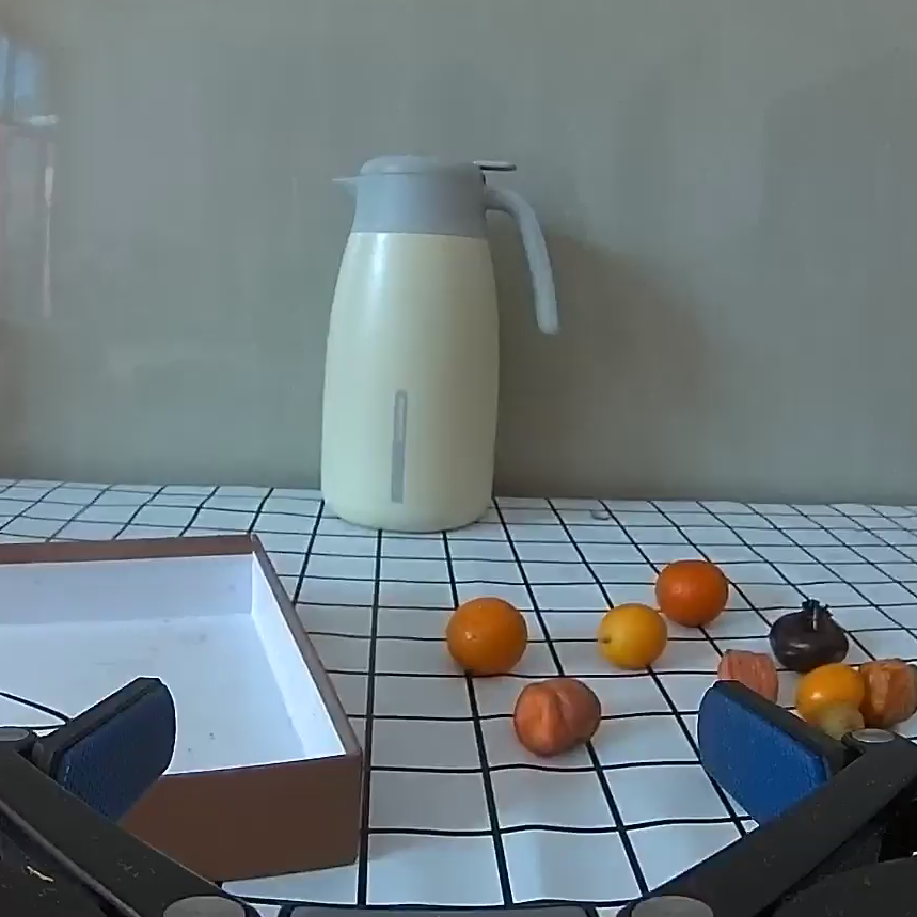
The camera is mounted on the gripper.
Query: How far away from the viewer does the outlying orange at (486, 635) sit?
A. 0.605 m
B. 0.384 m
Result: B.
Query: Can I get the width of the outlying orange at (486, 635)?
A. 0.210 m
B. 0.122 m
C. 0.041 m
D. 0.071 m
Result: C.
